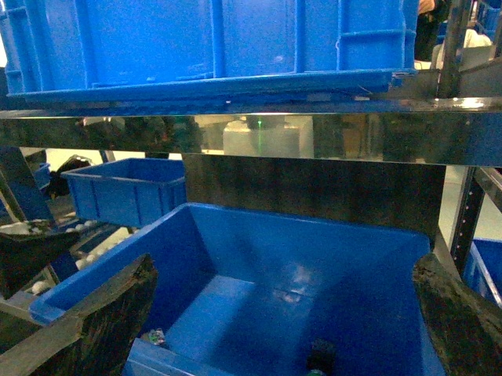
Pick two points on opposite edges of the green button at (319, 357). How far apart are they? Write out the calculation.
Actual span ≈ 4.1 cm
Edges: (307, 357), (335, 357)
Apparent span = 335 - 307 = 28 px
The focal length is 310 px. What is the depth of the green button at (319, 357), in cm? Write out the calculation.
Depth = focal length × actual span / apparent span = 310 × 4.1 / 28 = 45.4 cm
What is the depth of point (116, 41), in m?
0.28
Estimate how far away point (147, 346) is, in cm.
31.8
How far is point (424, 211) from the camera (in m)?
0.49
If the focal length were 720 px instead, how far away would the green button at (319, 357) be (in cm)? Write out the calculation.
Depth = focal length × actual span / apparent span = 720 × 4.1 / 28 = 105.4 cm
